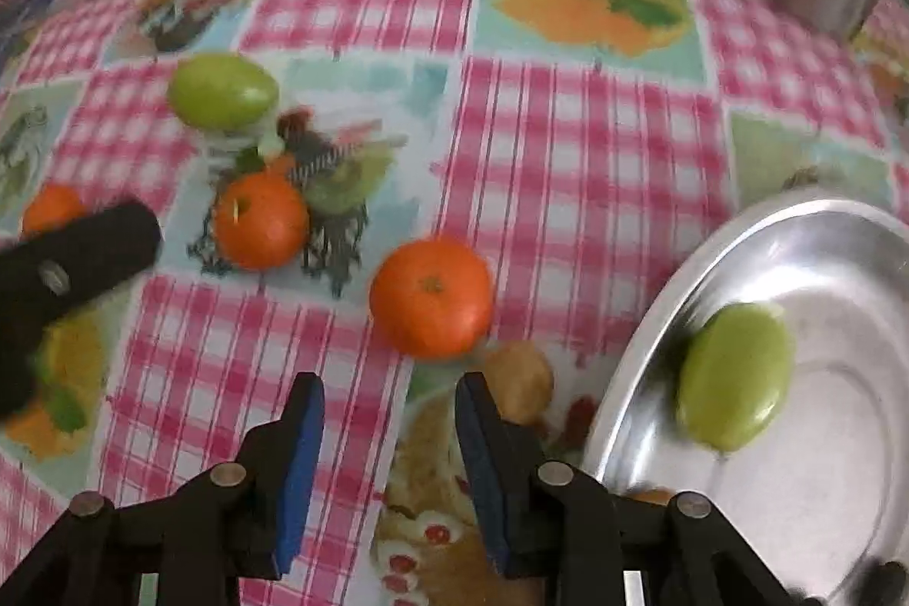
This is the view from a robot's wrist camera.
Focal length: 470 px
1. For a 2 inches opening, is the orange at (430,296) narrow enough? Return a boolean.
True
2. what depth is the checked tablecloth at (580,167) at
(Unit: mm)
170 millimeters.
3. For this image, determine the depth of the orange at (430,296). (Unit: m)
0.135 meters.
